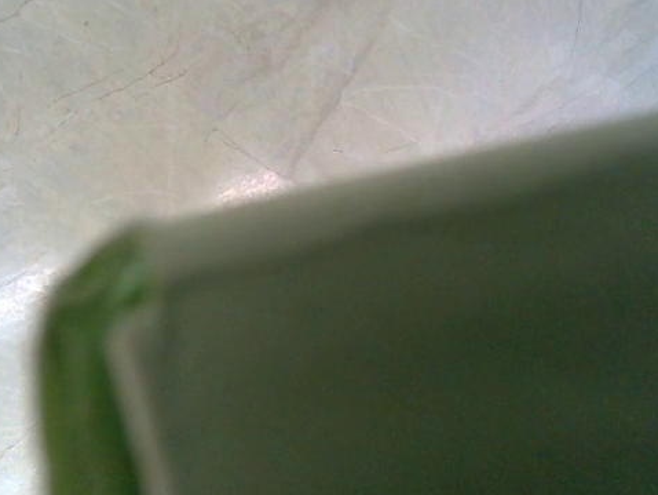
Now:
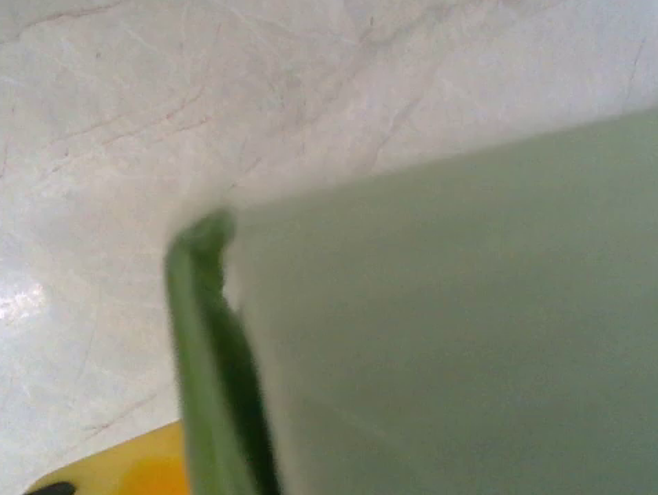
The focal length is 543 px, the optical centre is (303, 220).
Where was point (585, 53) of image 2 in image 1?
out of view
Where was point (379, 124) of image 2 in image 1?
[339, 66]
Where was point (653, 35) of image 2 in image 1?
out of view
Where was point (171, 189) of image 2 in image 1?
[160, 136]
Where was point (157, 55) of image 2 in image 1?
[136, 19]
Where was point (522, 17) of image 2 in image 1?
out of view
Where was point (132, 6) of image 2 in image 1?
out of view
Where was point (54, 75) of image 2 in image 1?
[51, 43]
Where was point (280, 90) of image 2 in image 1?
[246, 42]
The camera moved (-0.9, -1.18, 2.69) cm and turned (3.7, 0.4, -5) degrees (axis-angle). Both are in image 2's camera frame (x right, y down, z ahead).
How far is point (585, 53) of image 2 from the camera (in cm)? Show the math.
Match in image 1: out of view, so can't triangulate
Estimated depth ≈ 23.8 cm
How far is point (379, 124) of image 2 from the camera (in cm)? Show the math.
Match in image 1: (339, 66)
Lens distortion: small
Without the rotation = (339, 66) rotated by (-3.7, -0.4, 5) degrees = (346, 107)
Shift in x = 346 − 379 = -33 px
Pixels from centre = 346 − 303 = 43 px
Depth = (focal length × move right − pixels from centre × move ahead) ÷ shift = (543 × (-0.9) − 43 × 2.69) ÷ (-33) = (-488.7 − 115.67) ÷ (-33) = -604.37 ÷ (-33) = 18.3 cm
